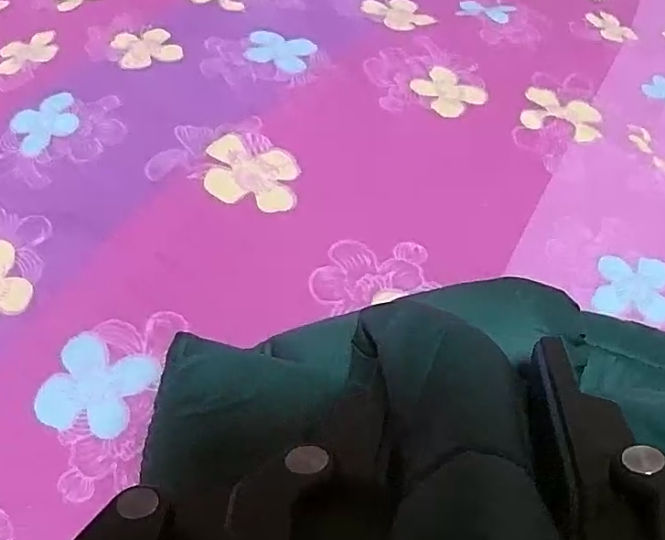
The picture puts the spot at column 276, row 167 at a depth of 222 mm.
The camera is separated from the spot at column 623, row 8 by 354 mm.
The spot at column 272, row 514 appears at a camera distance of 74 mm.
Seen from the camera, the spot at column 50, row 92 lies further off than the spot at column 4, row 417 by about 90 mm.
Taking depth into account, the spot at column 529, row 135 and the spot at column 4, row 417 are 246 mm apart.
